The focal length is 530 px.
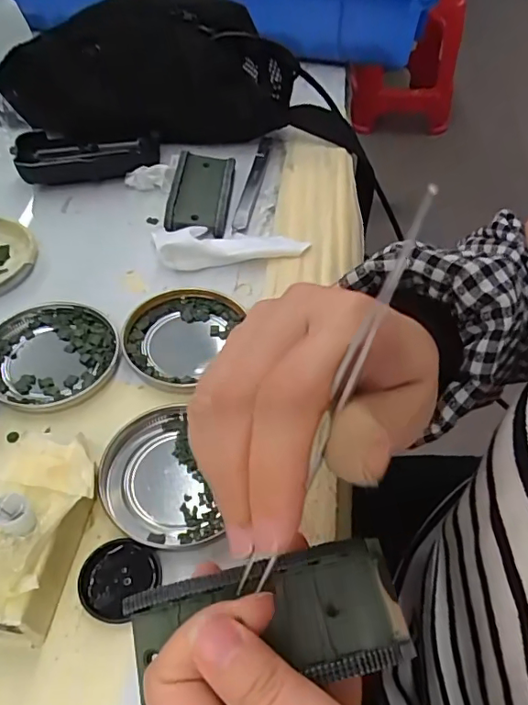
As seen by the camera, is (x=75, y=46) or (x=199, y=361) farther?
(x=75, y=46)

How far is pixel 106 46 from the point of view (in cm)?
46.6

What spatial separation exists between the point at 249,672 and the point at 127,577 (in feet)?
0.34

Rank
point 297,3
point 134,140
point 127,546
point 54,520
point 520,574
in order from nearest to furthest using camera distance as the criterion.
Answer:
1. point 520,574
2. point 54,520
3. point 127,546
4. point 134,140
5. point 297,3

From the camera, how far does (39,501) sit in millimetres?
227

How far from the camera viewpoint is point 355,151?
1.653ft

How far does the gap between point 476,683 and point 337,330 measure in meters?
0.18

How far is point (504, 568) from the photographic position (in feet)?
0.67

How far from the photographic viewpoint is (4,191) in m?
0.44

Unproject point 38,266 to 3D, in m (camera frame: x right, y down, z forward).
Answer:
(-0.157, -0.059, 0.371)

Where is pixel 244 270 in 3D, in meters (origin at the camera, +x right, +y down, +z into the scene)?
(-0.014, -0.057, 0.373)

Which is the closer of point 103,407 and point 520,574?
point 520,574

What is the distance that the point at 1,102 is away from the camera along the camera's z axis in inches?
18.42

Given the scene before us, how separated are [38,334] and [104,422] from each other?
0.263 feet

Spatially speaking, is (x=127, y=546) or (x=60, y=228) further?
(x=60, y=228)

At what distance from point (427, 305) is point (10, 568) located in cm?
21.2

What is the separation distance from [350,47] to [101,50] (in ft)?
0.88

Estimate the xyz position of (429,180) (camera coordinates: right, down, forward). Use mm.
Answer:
(680, -704, 2213)

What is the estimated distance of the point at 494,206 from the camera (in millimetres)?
2592

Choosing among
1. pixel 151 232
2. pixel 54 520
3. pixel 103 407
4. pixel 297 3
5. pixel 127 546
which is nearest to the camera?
pixel 54 520

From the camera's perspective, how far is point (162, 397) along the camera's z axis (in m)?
0.31

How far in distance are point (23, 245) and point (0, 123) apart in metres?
0.17

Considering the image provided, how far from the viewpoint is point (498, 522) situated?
0.695ft
